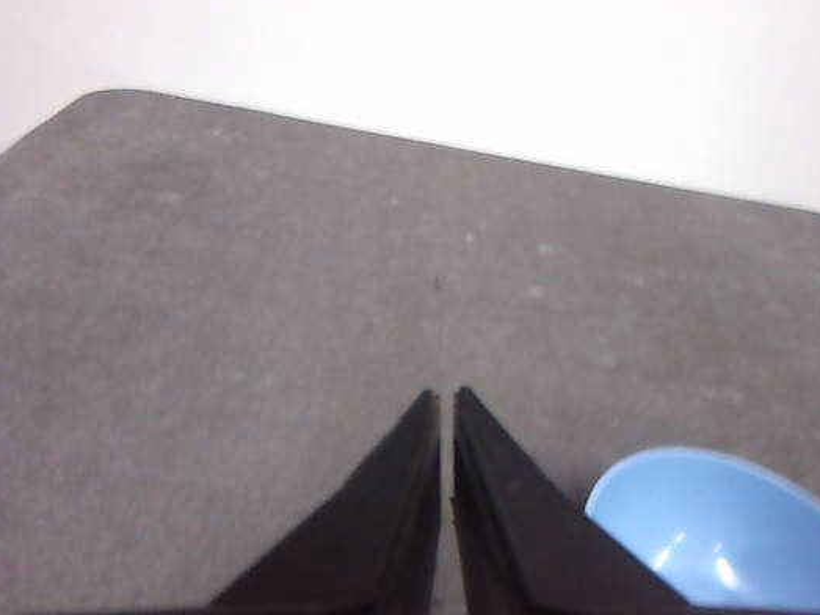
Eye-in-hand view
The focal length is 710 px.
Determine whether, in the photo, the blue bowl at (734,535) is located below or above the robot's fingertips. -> below
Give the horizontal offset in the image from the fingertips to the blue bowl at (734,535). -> 0.134 meters right
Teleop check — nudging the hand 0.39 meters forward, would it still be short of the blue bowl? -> no
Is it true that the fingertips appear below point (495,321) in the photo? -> yes
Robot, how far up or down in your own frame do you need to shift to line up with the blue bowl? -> 0.178 meters down
